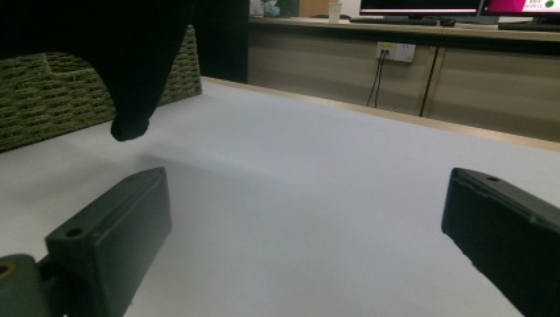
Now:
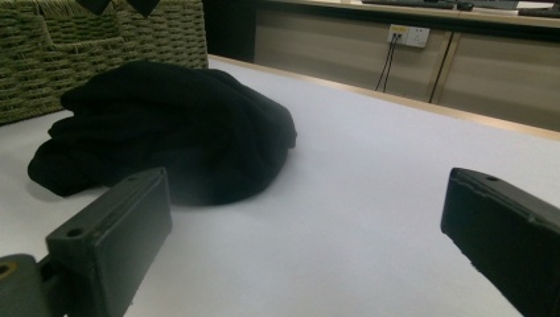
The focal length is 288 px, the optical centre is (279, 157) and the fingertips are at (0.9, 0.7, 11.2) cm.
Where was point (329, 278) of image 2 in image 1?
[325, 282]
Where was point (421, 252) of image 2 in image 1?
[419, 256]
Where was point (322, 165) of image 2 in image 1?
[318, 177]
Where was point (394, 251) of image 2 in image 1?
[391, 256]
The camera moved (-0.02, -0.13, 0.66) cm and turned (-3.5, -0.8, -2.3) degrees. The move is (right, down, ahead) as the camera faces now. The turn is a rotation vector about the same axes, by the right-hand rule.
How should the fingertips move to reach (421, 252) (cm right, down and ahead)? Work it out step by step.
Same point in image 1: (419, 256)
Lens distortion: small
Corrected for the turn = (419, 256) rotated by (3.5, 0.8, 2.3) degrees = (418, 243)
Shift in y = 243 - 252 = -9 px, too small to triangulate
Estimated depth ≈ 18.8 cm
Right of the camera ≈ 9.4 cm
Down from the camera ≈ 6.3 cm
From the fingertips = (right, down, depth) - fingertips = (9.4, 6.3, 18.8) - (0.9, 0.7, 11.2) = (8.5, 5.6, 7.6) cm
Between the fingers? no
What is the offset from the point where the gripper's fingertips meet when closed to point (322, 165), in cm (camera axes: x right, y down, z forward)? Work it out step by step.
Same point in image 1: (318, 177)
Lens distortion: small
Corrected for the turn = (318, 177) rotated by (3.5, 0.8, 2.3) degrees = (322, 161)
Shift in y = 161 - 165 = -4 px, too small to triangulate
Estimated depth ≈ 27.2 cm
Right of the camera = (x - centre x) * depth / focal length = (322 - 279) * 27.2 / 288 = 4.1 cm
Down from the camera = (y - centre y) * depth / focal length = (165 - 157) * 27.2 / 288 = 0.8 cm
From the fingertips = (right, down, depth) - fingertips = (4.1, 0.8, 27.2) - (0.9, 0.7, 11.2) = (3.2, 0.1, 16.0) cm
Between the fingers? no
